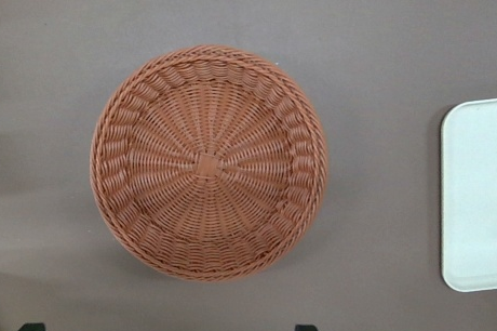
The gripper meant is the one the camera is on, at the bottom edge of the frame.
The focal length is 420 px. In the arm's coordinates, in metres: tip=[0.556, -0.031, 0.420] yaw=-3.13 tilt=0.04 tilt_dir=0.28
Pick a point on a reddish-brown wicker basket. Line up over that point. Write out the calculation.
Reddish-brown wicker basket: pixel (207, 168)
Spot straight below the gripper: (204, 182)
Error right in the image ≈ 0.004 m
Error up in the image ≈ 0.019 m
Image right, in the arm's axes = (cos(yaw), sin(yaw)) = (cos(-3.13), sin(-3.13)) = (-1.000, -0.012)
Image up, in the arm's axes = (-sin(yaw), cos(yaw)) = (0.012, -1.000)
Move = error right * image right + error up * image up = 0.004 * (-1.000, -0.012) + 0.019 * (0.012, -1.000) = (-0.004, -0.019) m
New position = tip + move = (0.556, -0.031) + (-0.004, -0.019) = (0.552, -0.050) m
Distance to move = sqrt((-0.004)^2 + (-0.019)^2) = 0.019 m
Lined up already (within 0.02 m)? 0.019 < 0.02, so yes
